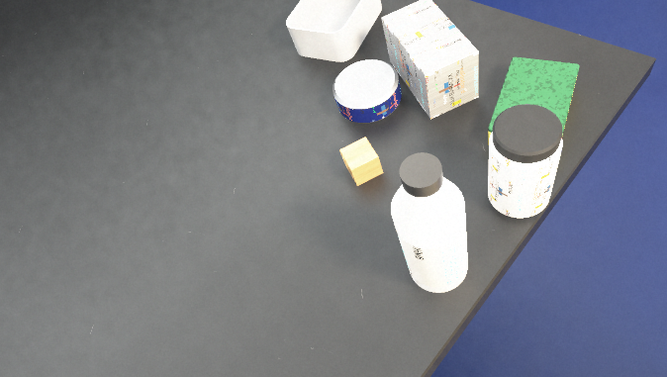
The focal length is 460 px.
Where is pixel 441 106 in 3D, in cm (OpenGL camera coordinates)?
(13.1, 9.9, -54.4)

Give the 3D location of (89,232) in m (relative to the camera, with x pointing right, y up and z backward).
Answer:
(-0.308, -0.055, -0.602)

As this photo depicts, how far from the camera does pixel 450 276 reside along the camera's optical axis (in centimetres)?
41.1

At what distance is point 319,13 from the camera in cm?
71.6

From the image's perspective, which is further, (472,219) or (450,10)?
(450,10)

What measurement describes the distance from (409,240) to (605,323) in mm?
1120

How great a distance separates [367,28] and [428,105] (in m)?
0.20

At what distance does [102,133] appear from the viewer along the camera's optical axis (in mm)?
704

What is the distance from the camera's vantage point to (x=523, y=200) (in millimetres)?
423

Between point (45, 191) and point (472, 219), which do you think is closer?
point (472, 219)

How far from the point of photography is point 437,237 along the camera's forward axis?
343 mm

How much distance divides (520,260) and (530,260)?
1.22 inches

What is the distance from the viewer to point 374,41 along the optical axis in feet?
2.17

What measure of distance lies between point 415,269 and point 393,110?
0.23 meters

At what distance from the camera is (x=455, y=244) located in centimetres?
36.6

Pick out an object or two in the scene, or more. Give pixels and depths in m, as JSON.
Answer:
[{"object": "can", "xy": [367, 91], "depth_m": 0.560}, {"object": "jar", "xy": [524, 159], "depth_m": 0.375}, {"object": "bottle", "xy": [430, 224], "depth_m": 0.337}, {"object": "box", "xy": [431, 56], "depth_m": 0.508}]

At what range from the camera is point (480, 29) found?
2.026 feet
